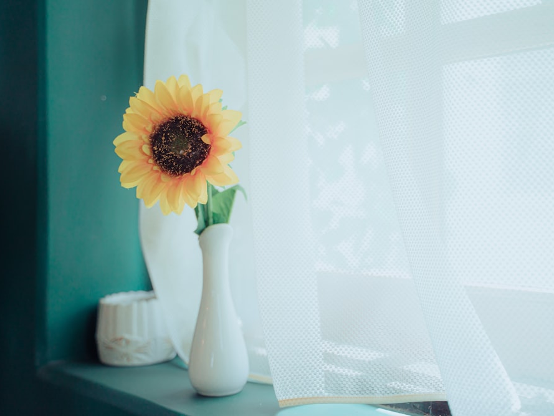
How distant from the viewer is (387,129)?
1.96 ft

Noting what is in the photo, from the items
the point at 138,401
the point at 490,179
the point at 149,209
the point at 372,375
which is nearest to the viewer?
the point at 490,179

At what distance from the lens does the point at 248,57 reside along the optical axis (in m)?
0.73

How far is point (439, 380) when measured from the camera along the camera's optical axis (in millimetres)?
632

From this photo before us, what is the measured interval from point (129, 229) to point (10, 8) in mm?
572

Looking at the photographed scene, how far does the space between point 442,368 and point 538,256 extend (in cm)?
18

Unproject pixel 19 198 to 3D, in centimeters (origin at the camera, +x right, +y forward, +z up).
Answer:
(-58, 105, 2)

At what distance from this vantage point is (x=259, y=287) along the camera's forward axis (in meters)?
0.71

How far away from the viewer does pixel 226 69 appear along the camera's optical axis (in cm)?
87

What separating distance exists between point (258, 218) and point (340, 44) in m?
0.30

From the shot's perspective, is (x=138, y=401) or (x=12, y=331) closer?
(x=138, y=401)

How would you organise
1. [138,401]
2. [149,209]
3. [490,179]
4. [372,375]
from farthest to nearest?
[149,209] > [138,401] > [372,375] > [490,179]

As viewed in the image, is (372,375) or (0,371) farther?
(0,371)

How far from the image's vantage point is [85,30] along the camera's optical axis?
1038 millimetres

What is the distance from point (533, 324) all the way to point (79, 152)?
0.92 metres

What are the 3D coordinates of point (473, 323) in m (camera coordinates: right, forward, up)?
(0.23, 0.55, -0.14)

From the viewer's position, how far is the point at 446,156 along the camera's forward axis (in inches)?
22.8

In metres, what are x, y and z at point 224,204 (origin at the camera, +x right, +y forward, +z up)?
(-0.09, 0.81, 0.01)

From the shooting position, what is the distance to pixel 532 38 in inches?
20.9

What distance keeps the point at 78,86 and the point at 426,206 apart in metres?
0.82

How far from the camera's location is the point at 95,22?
106 cm

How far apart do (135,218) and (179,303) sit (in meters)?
0.29

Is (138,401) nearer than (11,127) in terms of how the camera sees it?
Yes
